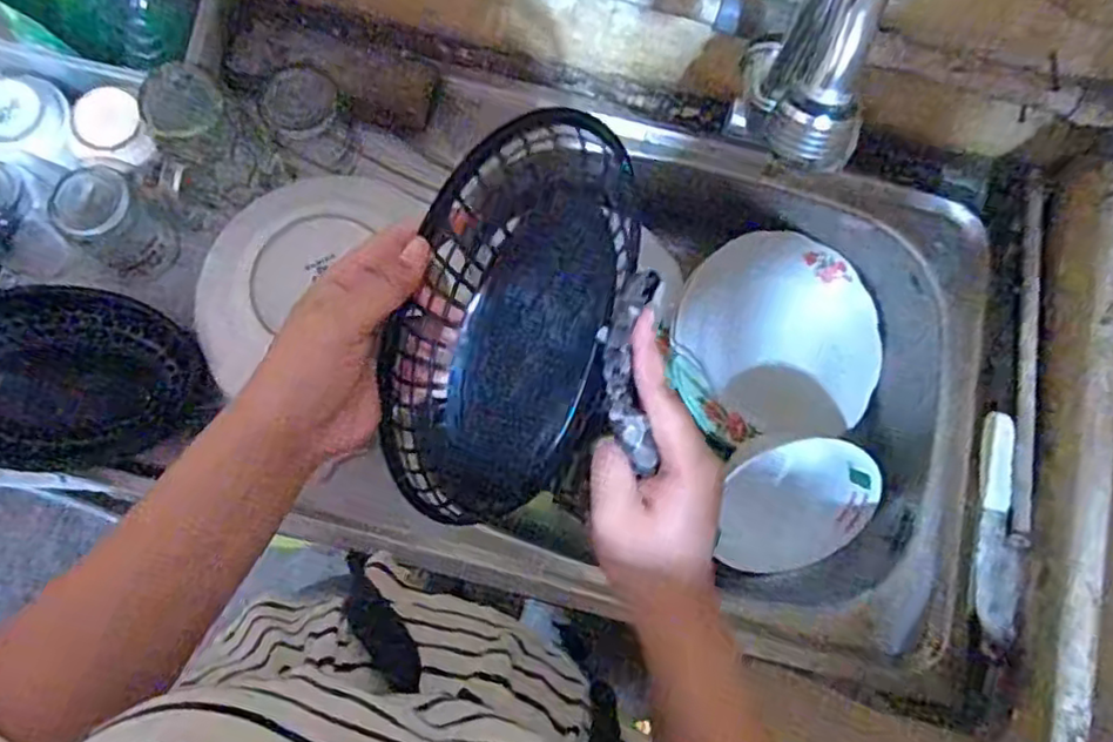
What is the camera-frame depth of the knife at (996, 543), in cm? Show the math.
Edge pixels: (1006, 413), (993, 642)
Physical size across the line of sight ≈ 17.9 cm
Size in the image = √((1006 − 993)² + (642 − 413)²) = 229 px
Focal length ≈ 740 px
Distance = focal length × physical size / size in the image = 740 × 17.9 / 229 = 57.8 cm
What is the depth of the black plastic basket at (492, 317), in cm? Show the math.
Edge pixels: (510, 120), (508, 513)
Physical size across the line of sight ≈ 19.9 cm
Size in the image = √((510 − 508)² + (513 − 120)²) = 393 px
Distance = focal length × physical size / size in the image = 740 × 19.9 / 393 = 37.5 cm
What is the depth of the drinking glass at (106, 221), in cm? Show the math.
Edge pixels: (60, 180), (175, 261)
Physical size across the line of sight ≈ 11.1 cm
Size in the image = √((175 − 60)² + (261 − 180)²) = 141 px
Distance = focal length × physical size / size in the image = 740 × 11.1 / 141 = 58.3 cm
